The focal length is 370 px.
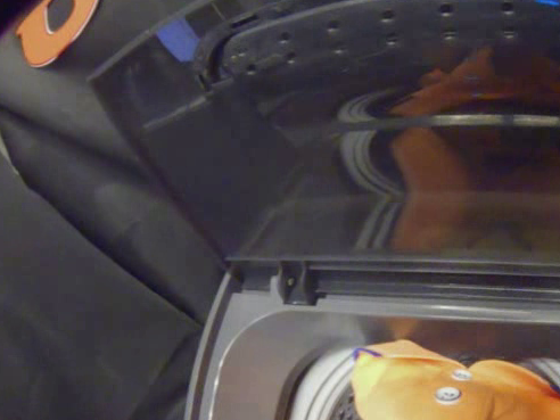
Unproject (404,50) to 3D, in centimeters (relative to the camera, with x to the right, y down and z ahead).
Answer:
(3.9, -7.4, 12.7)

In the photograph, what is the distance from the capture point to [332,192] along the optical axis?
0.207 meters

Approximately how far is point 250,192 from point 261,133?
5.2 cm

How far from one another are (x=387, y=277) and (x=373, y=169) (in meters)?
0.086

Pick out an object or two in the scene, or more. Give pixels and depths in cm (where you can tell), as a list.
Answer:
- top-loading washing machine (247, 376): 25.4 cm
- orange buttoned shirt (497, 414)

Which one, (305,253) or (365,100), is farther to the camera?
(305,253)

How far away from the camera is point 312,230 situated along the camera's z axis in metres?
0.236

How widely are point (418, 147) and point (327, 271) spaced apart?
0.123 metres

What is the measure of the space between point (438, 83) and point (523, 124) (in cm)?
4.1

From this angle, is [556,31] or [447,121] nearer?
[556,31]

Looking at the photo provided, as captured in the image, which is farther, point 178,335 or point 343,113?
point 178,335

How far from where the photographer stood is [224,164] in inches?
8.54

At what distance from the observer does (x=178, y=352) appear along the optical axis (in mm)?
995

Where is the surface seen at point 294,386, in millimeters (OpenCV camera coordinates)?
(1, 159, 269)

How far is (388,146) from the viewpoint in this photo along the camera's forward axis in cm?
16.7

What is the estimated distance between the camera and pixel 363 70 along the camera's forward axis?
5.55 inches

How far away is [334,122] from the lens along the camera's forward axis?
16.9 centimetres

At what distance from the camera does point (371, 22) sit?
122mm
